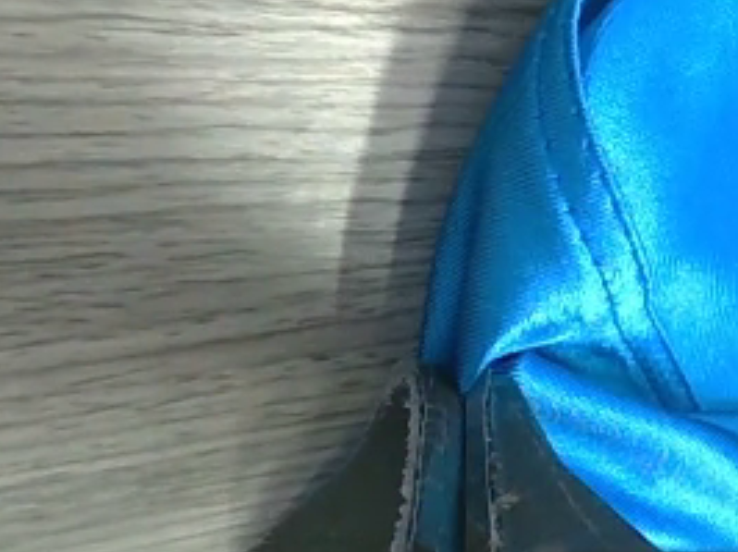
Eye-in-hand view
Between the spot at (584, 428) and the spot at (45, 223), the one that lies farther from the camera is the spot at (584, 428).
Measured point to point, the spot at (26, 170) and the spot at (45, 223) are 0.6 centimeters apart.
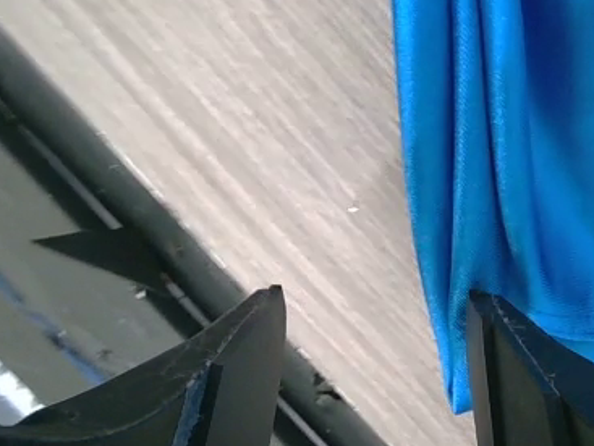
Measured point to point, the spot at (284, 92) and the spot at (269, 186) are 3.1 centimeters apart.
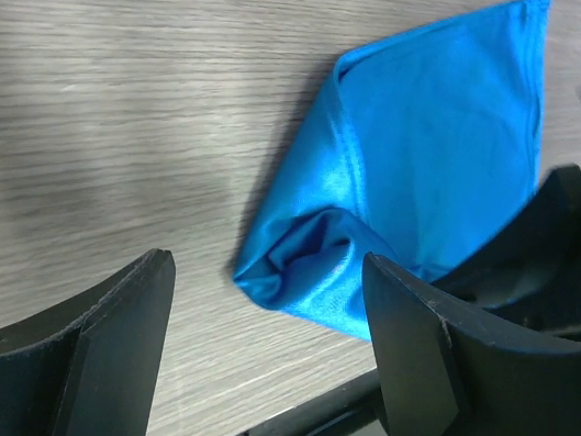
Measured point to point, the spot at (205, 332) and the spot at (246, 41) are 12.4 centimeters apart.
